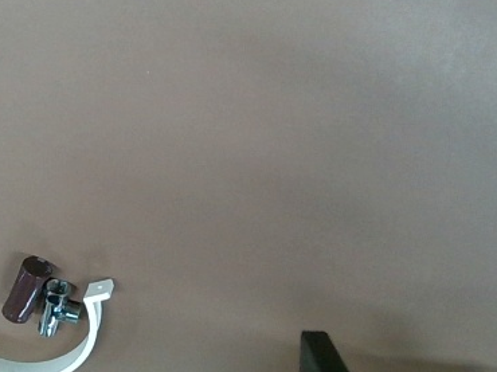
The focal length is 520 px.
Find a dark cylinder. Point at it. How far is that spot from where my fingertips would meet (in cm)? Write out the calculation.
Where the fingertips would meet: pixel (146, 359), depth: about 16.4 cm
Dark cylinder: pixel (24, 288), depth: about 48.9 cm
Ahead = object depth - fingertip depth = 48.9 - 16.4 = 32.5 cm
Right of the fingertips: about -13.5 cm
Down from the fingertips: about 5.6 cm
Distance = sqrt(ahead^2 + right^2 + down^2) = sqrt(32.5^2 + (-13.5)^2 + 5.6^2) = 35.6 cm
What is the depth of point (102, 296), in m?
0.496
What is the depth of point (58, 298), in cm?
50.4
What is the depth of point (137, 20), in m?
0.425
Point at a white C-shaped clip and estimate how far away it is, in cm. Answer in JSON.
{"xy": [47, 365], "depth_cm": 54.6}
